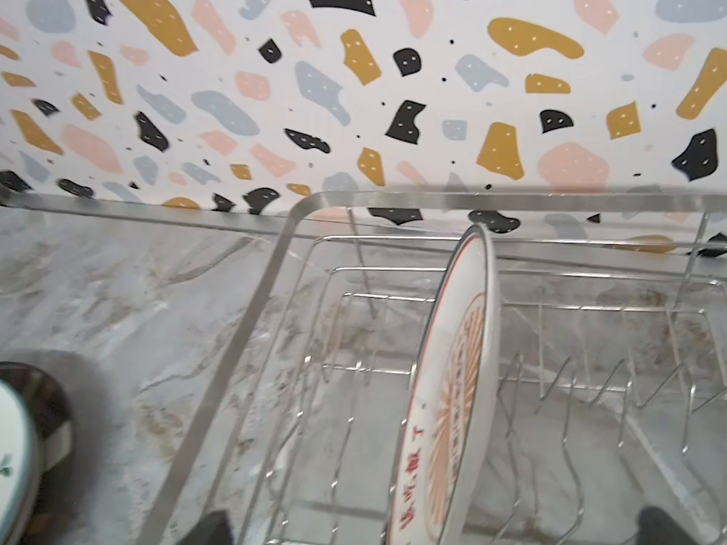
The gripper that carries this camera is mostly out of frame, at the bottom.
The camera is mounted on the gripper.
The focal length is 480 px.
I need the distance between the fingertips and the white plate near (453,334).
a) 626 millimeters
b) 335 millimeters
c) 179 millimeters
c

Which way is the dish rack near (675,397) from the fingertips, left or right, and how far?
a) right 166 millimeters
b) left 166 millimeters
a

What distance separates the dish rack from the camera?
a) 478 millimeters
b) 684 millimeters
c) 234 millimeters
d) 335 millimeters
d

